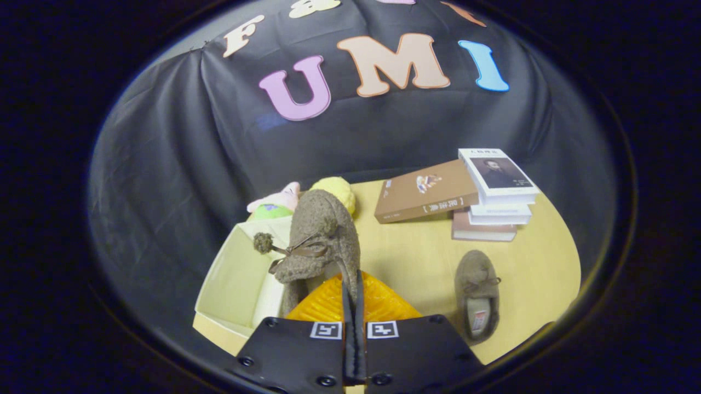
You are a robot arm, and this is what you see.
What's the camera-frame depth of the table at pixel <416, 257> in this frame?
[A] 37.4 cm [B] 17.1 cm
[A] 37.4 cm
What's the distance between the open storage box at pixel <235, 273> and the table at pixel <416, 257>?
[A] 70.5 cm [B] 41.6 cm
[B] 41.6 cm
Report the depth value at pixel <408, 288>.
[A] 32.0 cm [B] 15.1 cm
[A] 32.0 cm
